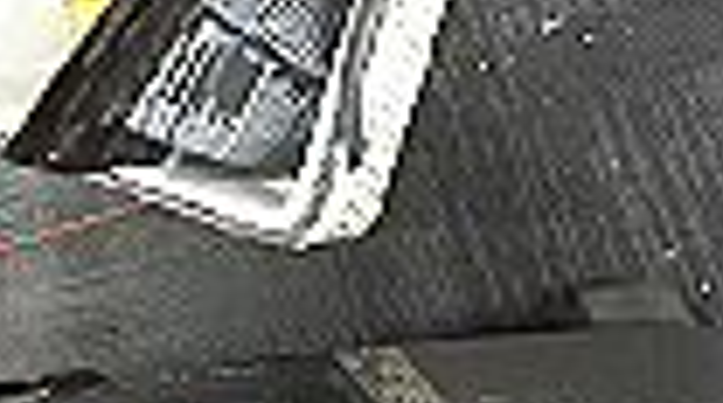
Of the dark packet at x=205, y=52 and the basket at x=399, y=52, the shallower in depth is the dark packet.
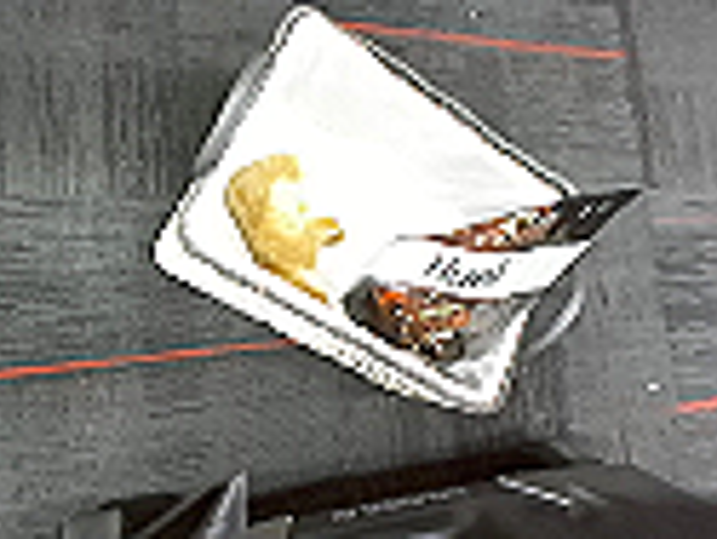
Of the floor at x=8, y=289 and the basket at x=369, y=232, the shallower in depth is the floor.
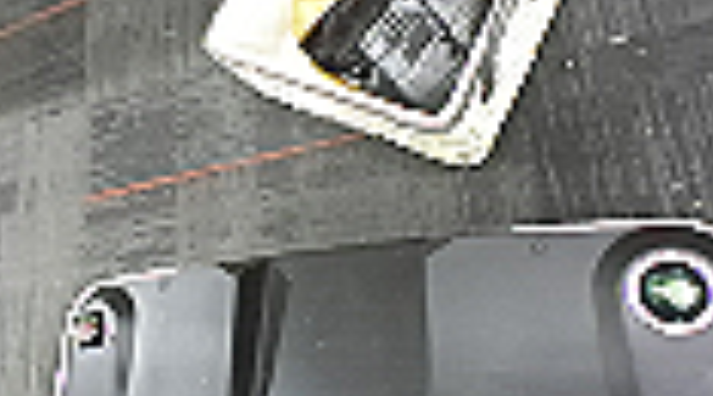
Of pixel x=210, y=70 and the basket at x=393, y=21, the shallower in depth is the basket at x=393, y=21.
